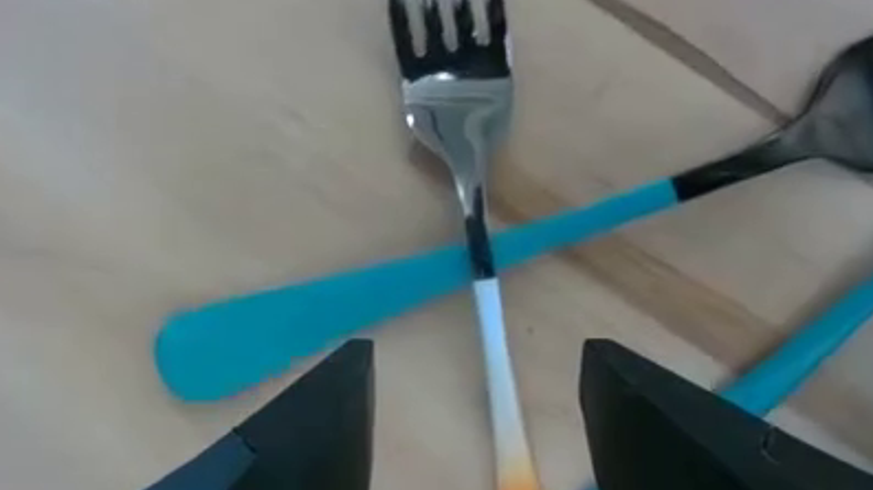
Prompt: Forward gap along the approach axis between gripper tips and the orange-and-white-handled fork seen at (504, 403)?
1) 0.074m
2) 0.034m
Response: 2)

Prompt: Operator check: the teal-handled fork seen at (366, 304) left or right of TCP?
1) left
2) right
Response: 1)

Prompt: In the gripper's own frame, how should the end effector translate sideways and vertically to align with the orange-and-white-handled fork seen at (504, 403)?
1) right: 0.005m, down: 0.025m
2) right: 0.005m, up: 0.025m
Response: 1)

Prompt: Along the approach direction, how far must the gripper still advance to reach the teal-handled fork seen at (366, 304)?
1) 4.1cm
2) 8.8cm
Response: 1)

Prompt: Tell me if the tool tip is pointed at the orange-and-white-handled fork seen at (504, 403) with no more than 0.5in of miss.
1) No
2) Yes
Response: 1)

